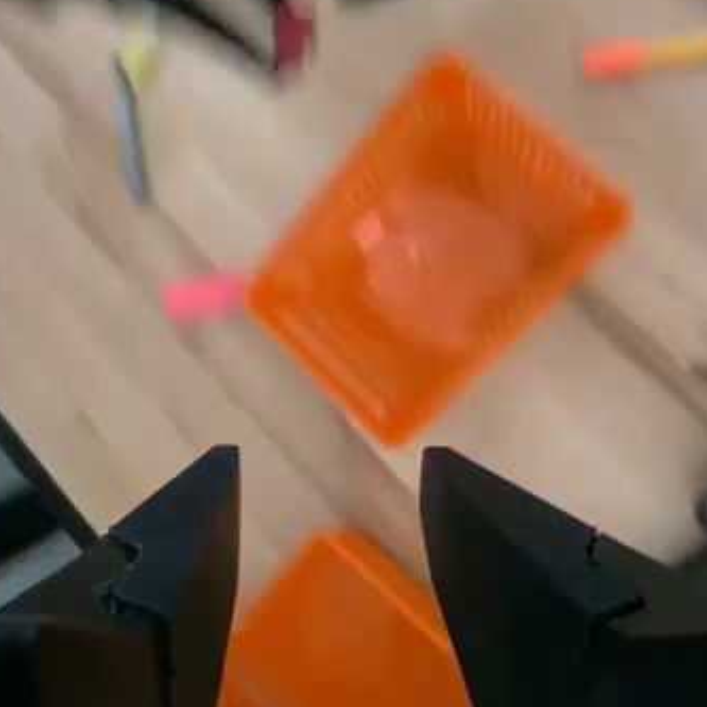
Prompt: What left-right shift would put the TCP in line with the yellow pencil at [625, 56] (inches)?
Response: Looks like 6.1 inches to the right.

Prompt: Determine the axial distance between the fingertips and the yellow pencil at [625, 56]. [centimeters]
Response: That'd be 25.2 centimeters.

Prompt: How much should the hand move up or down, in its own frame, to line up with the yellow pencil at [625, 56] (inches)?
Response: The gripper should go 2.9 inches up.

